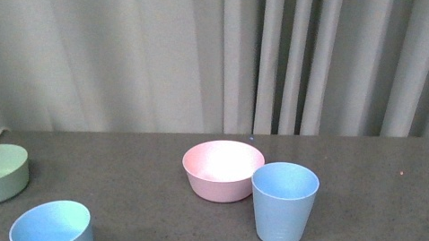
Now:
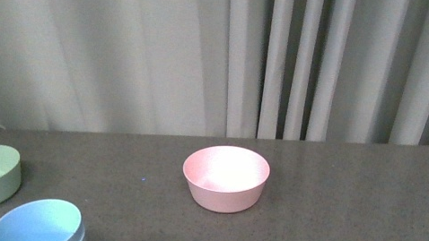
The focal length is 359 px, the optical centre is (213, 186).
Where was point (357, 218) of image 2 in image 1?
[348, 204]
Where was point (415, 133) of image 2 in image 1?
[405, 125]
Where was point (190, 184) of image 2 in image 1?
[190, 176]
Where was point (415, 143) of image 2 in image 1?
[405, 135]
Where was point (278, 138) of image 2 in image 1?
[273, 133]
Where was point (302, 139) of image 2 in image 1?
[296, 133]
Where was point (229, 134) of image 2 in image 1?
[226, 130]
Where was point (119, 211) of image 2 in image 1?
[123, 204]
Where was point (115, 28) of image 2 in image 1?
[115, 31]
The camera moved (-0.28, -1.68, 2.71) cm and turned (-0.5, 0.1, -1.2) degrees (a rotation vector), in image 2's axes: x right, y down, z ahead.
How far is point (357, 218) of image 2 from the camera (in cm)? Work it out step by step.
In image 1: (348, 204)
Lens distortion: small
Without the rotation = (348, 204) rotated by (0.5, -0.1, 1.2) degrees = (347, 204)
Parallax in y = 204 - 218 = -14 px
Pixels from centre = 204 - 186 = 18 px
Depth = (focal length · move down - pixels from centre · move ahead) / parallax = (359 · (-1.68) - 18 · 2.71) / (-14) = (-603.12 - 48.78) / (-14) = -651.9 / (-14) = 46.6 cm
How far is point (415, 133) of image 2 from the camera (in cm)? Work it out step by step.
In image 1: (405, 125)
Lens distortion: small
Without the rotation = (405, 125) rotated by (0.5, -0.1, 1.2) degrees = (406, 126)
Parallax in x = 406 - 415 = -9 px, too small to triangulate
Estimated depth ≈ 63.5 cm
